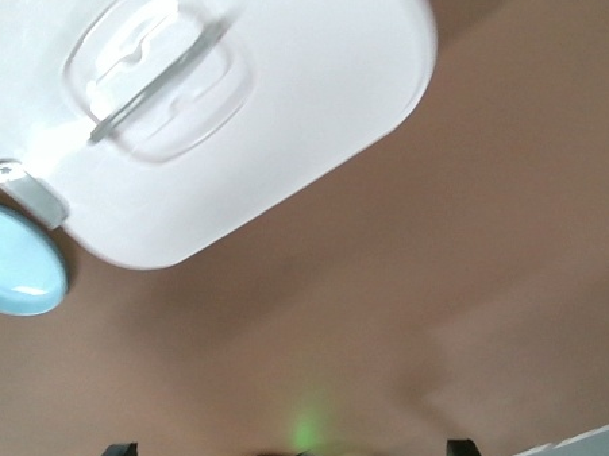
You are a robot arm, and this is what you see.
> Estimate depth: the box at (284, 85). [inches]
approximately 13.8 inches
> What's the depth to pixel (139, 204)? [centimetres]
approximately 42.2 centimetres
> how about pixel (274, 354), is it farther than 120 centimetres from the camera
no
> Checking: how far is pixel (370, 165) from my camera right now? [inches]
approximately 21.5 inches
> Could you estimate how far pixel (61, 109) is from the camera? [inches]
approximately 14.9 inches
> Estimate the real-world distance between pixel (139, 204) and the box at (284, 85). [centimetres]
approximately 15.6 centimetres
